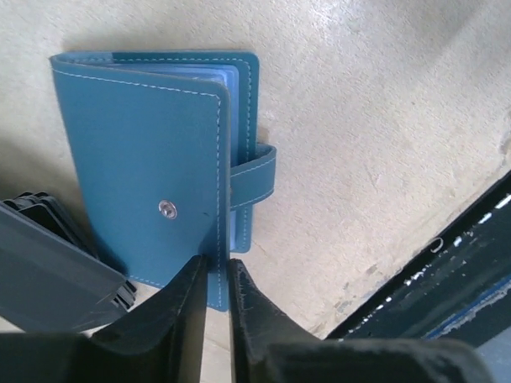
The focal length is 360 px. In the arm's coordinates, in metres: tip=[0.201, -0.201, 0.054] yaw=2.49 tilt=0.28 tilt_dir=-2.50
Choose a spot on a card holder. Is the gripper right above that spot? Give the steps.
Card holder: at (175, 168)
Spot straight below the gripper: (217, 264)
Gap right in the image ≈ -0.014 m
Gap up in the image ≈ 0.042 m
Image right, in the arm's axes = (cos(yaw), sin(yaw)) = (cos(2.49), sin(2.49)) = (-0.795, 0.606)
Image up, in the arm's axes = (-sin(yaw), cos(yaw)) = (-0.606, -0.795)
Move = gap right × image right + gap up × image up = -0.014 × (-0.795, 0.606) + 0.042 × (-0.606, -0.795) = (-0.014, -0.042) m
Goal = tip + move = (0.201, -0.201) + (-0.014, -0.042) = (0.187, -0.243) m
Length of the move = √((-0.014)² + (-0.042)²) = 0.044 m
Lined up (within 0.02 m)? 0.044 ≥ 0.02, so no
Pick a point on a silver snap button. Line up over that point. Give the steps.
Silver snap button: at (167, 209)
Spot straight below the gripper: (217, 264)
Gap right in the image ≈ -0.019 m
Gap up in the image ≈ 0.023 m
Image right, in the arm's axes = (cos(yaw), sin(yaw)) = (cos(2.49), sin(2.49)) = (-0.795, 0.606)
Image up, in the arm's axes = (-sin(yaw), cos(yaw)) = (-0.606, -0.795)
Move = gap right × image right + gap up × image up = -0.019 × (-0.795, 0.606) + 0.023 × (-0.606, -0.795) = (0.001, -0.030) m
Goal = tip + move = (0.201, -0.201) + (0.001, -0.030) = (0.202, -0.231) m
Length of the move = √(0.001² + (-0.030)²) = 0.030 m
Lined up before moving (within 0.02 m)? 0.030 ≥ 0.02, so no
